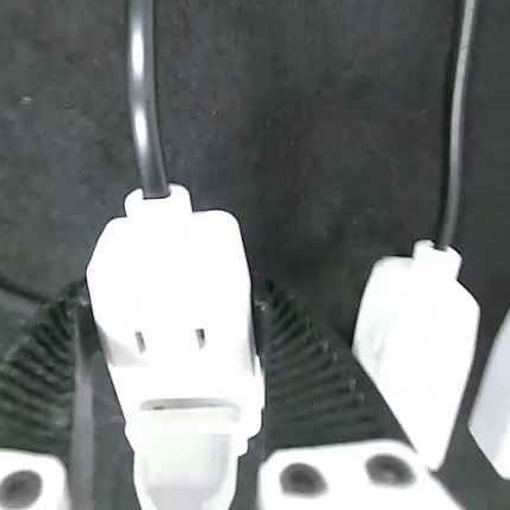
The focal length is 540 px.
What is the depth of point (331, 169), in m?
0.144
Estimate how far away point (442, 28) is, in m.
0.132
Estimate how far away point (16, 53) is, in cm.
13.5
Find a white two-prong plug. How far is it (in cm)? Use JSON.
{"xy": [167, 272], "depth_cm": 10.7}
